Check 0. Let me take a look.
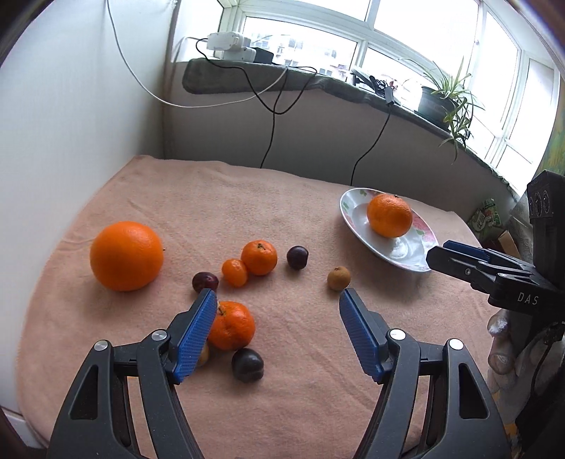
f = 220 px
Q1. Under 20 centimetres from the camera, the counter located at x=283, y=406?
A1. Yep

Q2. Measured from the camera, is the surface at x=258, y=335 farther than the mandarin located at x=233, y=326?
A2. Yep

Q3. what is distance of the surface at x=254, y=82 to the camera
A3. 38.4 centimetres

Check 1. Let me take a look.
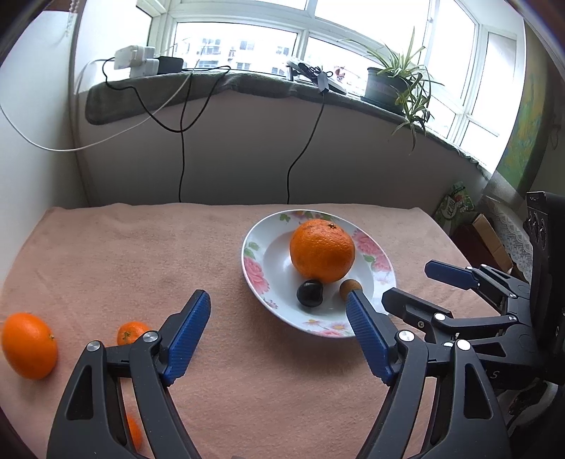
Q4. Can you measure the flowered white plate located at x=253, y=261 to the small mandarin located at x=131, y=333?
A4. 13.8 centimetres

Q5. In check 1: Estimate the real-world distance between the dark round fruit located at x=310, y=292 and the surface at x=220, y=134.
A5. 33.3 centimetres

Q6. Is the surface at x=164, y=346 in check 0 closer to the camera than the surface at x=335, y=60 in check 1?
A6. Yep

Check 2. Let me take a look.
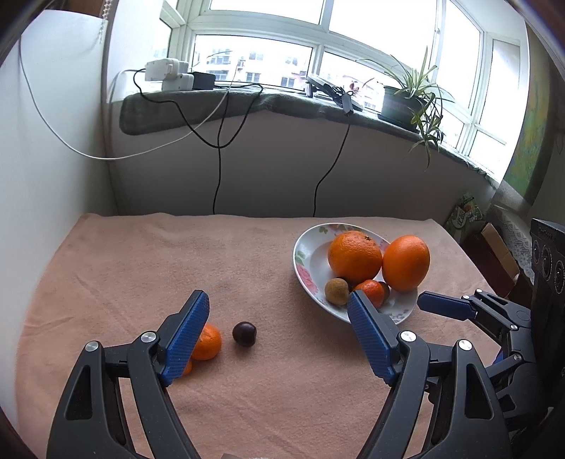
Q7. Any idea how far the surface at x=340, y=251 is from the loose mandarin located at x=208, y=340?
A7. 17.8 centimetres

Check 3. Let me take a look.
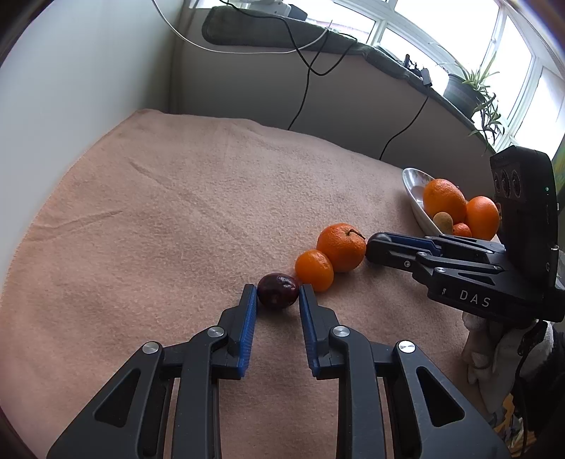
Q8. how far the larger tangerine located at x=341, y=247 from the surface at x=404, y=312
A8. 8.0 centimetres

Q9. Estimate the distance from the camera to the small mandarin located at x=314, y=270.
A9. 13.5 centimetres

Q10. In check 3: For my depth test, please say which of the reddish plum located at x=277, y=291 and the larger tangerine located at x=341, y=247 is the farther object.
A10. The larger tangerine

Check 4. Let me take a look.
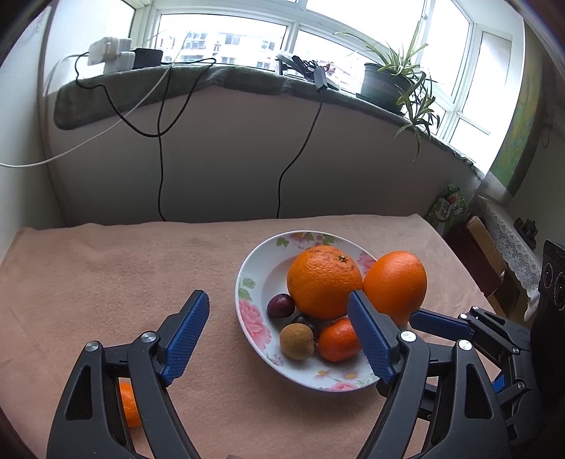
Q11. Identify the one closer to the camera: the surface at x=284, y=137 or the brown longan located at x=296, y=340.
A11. The brown longan located at x=296, y=340

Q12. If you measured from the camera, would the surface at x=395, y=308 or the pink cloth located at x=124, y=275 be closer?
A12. The surface at x=395, y=308

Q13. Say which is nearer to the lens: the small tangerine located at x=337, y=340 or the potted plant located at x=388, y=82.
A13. The small tangerine

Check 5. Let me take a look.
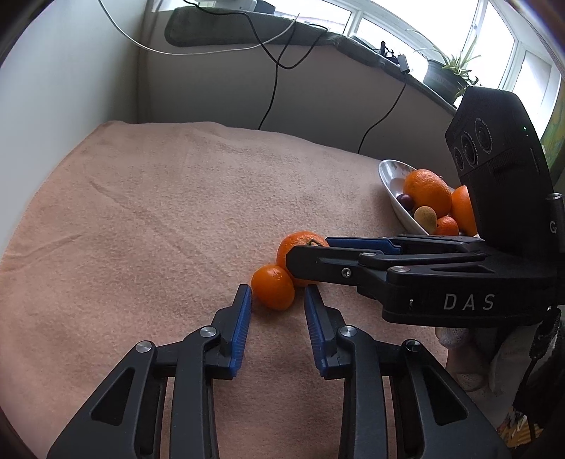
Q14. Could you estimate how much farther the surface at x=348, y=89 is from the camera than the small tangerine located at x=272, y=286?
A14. 23.3 centimetres

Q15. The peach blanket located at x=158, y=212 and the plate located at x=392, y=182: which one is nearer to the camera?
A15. The peach blanket

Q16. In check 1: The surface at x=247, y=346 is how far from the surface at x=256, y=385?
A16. 3.8 centimetres

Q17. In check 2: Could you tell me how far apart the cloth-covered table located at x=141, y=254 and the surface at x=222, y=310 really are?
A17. 14.3 centimetres

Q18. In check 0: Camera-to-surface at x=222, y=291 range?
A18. 20.0 centimetres

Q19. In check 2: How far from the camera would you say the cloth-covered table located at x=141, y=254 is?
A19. 25.6 centimetres

